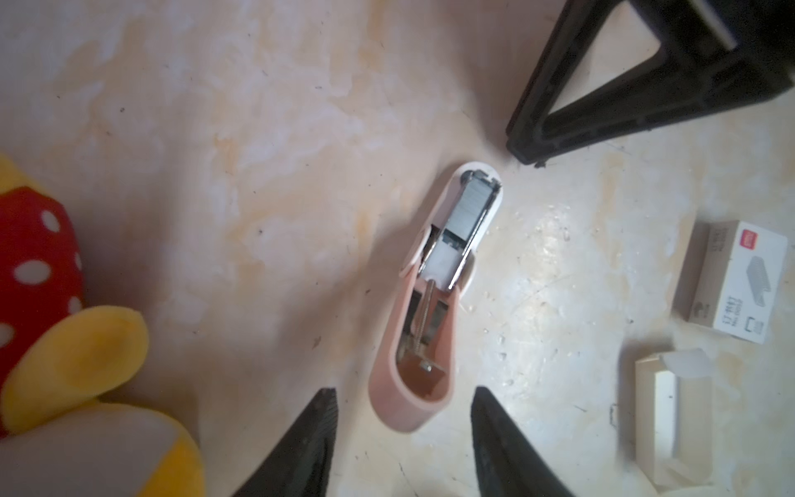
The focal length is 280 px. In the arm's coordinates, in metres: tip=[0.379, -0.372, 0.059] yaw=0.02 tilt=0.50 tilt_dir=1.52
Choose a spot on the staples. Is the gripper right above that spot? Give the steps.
Staples: pixel (470, 210)
Going straight down, the gripper lands at: (401, 408)
Gap right in the image ≈ 0.035 m
Gap up in the image ≈ 0.067 m
Image right, in the arm's axes = (cos(yaw), sin(yaw)) = (cos(0.02), sin(0.02)) = (1.000, 0.020)
Image up, in the arm's axes = (-sin(yaw), cos(yaw)) = (-0.020, 1.000)
Move = gap right * image right + gap up * image up = 0.035 * (1.000, 0.020) + 0.067 * (-0.020, 1.000) = (0.034, 0.068) m
Goal = tip + move = (0.379, -0.372) + (0.034, 0.068) = (0.413, -0.304) m
Length of the move = sqrt(0.034^2 + 0.068^2) = 0.076 m
Lined up (within 0.02 m)? 0.076 >= 0.02, so no
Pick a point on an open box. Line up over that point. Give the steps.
Open box: pixel (671, 413)
Going straight down, the gripper lands at: (401, 408)
Gap right in the image ≈ 0.154 m
Gap up in the image ≈ -0.036 m
Image right, in the arm's axes = (cos(yaw), sin(yaw)) = (cos(0.02), sin(0.02)) = (1.000, 0.020)
Image up, in the arm's axes = (-sin(yaw), cos(yaw)) = (-0.020, 1.000)
Move = gap right * image right + gap up * image up = 0.154 * (1.000, 0.020) + (-0.036) * (-0.020, 1.000) = (0.155, -0.033) m
Goal = tip + move = (0.379, -0.372) + (0.155, -0.033) = (0.534, -0.405) m
Length of the move = sqrt(0.155^2 + (-0.033)^2) = 0.158 m
Lined up already (within 0.02 m)? 0.158 >= 0.02, so no
